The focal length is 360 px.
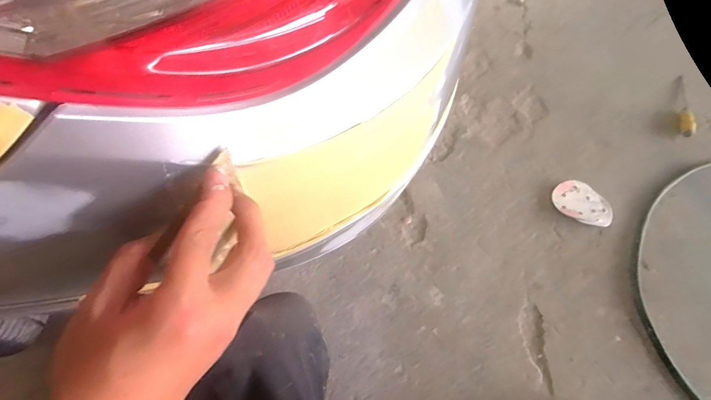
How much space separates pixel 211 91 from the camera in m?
0.209

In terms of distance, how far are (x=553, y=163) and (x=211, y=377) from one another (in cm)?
96.5

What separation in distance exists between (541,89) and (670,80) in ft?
1.342

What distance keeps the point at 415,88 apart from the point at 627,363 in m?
0.807

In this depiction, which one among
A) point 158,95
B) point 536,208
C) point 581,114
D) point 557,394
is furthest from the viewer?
point 581,114

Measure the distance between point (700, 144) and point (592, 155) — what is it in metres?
0.308

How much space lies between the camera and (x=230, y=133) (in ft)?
0.757

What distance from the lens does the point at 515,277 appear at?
2.784ft

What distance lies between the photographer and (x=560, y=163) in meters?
0.995

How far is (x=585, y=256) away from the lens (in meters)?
0.859

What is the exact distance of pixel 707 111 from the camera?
1.074 m

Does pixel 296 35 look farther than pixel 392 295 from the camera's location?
No

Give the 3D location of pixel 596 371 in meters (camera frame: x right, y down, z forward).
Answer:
(0.506, 0.360, 0.754)

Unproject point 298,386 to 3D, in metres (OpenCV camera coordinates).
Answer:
(-0.082, 0.271, 0.526)

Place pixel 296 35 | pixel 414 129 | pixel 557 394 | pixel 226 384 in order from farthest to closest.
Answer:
pixel 557 394 → pixel 226 384 → pixel 414 129 → pixel 296 35

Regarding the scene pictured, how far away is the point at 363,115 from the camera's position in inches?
11.19

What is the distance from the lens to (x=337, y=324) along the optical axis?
31.91 inches

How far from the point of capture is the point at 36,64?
0.516ft

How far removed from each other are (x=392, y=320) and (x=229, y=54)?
72.3 cm

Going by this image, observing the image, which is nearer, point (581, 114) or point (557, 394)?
point (557, 394)

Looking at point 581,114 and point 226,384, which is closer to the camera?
point 226,384

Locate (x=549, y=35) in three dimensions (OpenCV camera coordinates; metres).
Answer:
(0.665, -0.563, 1.227)

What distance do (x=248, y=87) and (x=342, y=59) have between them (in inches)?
3.17
